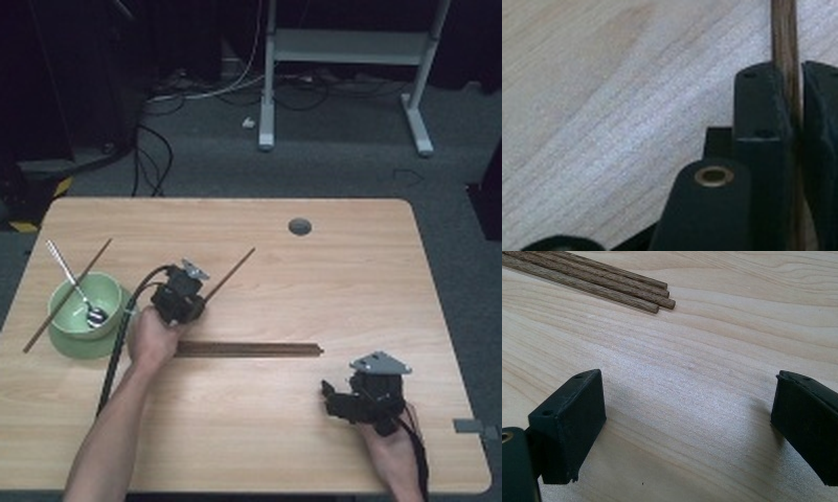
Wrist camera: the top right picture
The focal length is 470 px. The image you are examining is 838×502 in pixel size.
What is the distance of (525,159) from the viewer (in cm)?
12.6

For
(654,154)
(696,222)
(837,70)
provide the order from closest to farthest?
(696,222) → (837,70) → (654,154)

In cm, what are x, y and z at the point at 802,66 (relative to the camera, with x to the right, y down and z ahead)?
(3.0, -1.4, 10.4)

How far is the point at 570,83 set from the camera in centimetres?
12.7

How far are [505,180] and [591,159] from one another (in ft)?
0.074

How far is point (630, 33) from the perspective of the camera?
126mm

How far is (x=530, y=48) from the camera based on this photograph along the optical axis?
0.435ft

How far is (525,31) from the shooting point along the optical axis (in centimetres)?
13.4

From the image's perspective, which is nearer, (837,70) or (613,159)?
(837,70)

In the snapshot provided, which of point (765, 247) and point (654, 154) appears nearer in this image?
point (765, 247)

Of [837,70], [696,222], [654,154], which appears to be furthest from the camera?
[654,154]

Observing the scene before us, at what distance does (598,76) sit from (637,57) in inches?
0.44

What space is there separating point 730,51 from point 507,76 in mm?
60

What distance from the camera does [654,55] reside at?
12.3 cm

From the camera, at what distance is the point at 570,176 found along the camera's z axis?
0.122 meters

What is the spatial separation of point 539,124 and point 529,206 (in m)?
0.020

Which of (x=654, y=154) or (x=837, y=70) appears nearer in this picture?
(x=837, y=70)

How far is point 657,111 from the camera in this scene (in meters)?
0.120

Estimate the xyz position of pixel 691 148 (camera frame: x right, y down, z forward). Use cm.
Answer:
(0.6, 0.5, 11.6)

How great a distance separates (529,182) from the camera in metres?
0.124

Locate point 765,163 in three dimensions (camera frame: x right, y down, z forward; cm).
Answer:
(1.6, 0.6, 7.7)

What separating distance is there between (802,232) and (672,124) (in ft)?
0.142

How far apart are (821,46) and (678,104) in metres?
0.039
